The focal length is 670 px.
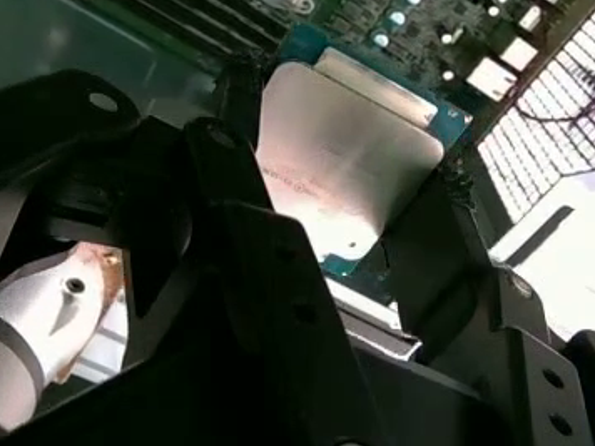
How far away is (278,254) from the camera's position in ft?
0.282

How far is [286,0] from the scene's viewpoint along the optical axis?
351 mm

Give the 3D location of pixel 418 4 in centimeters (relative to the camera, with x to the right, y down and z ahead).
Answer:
(6.5, -11.8, 35.4)

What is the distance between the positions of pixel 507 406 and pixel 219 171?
5.2cm

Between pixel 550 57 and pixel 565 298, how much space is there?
0.231m

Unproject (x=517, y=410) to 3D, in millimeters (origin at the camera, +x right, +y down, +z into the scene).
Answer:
(28, 24, 85)

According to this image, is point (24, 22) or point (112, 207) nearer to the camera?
point (112, 207)

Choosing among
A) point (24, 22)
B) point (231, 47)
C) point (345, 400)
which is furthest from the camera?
point (231, 47)

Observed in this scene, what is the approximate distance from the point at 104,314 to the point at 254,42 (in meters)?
0.250

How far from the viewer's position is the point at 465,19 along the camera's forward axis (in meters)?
0.360

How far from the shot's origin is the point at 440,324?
0.126 metres

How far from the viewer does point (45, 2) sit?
345 mm

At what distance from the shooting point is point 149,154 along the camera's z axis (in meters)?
0.106

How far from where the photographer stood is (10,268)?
0.098 m

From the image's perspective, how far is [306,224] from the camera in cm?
15.4

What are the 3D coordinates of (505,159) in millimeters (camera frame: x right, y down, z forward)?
(102, -31, 325)

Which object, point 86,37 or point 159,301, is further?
point 86,37

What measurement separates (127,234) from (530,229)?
0.700ft

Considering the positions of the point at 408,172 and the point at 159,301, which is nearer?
the point at 159,301

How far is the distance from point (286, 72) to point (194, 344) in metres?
0.071

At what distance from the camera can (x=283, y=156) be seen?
144 millimetres

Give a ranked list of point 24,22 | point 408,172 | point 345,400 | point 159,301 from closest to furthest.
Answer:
point 345,400 < point 159,301 < point 408,172 < point 24,22

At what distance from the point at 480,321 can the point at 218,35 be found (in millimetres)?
288
